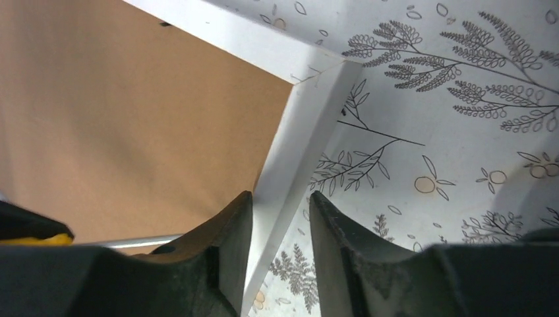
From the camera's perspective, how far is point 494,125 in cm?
11.2

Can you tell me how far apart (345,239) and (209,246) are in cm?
3.8

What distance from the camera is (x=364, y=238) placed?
0.08 meters

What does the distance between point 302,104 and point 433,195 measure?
7.3 centimetres

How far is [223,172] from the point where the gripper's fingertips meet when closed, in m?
0.05

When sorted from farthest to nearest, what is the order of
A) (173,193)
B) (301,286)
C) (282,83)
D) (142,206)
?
(142,206)
(173,193)
(301,286)
(282,83)

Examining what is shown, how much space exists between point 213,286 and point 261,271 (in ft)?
0.39

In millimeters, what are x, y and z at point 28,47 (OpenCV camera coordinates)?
(-250, -113, 279)

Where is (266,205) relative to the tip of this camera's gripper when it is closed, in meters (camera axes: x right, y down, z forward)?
(-0.007, 0.005, 0.004)

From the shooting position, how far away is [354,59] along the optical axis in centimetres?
13.4

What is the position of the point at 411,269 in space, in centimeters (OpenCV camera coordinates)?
(1.8, 1.5, 3.9)

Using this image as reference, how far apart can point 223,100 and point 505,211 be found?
15.0 cm

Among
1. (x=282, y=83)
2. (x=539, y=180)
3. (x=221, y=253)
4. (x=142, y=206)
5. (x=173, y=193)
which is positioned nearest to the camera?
(x=221, y=253)

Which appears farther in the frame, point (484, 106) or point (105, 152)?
point (105, 152)

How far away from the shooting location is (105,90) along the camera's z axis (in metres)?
0.23

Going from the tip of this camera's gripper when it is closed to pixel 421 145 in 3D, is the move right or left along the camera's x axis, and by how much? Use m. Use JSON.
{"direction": "right", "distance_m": 0.063}

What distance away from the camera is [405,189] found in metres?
0.14

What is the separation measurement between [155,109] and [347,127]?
13.8 cm

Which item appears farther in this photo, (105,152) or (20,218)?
(105,152)

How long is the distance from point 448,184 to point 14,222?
218mm

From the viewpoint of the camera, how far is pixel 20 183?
0.34 m

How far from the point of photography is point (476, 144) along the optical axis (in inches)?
4.59

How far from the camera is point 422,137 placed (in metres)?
0.13

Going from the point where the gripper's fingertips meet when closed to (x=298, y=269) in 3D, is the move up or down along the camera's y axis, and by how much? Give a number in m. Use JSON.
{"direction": "down", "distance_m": 0.049}

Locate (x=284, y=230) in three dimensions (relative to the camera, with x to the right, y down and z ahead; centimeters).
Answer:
(0.1, 4.2, 17.4)

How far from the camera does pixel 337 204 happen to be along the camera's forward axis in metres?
0.16

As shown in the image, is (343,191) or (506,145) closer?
(506,145)
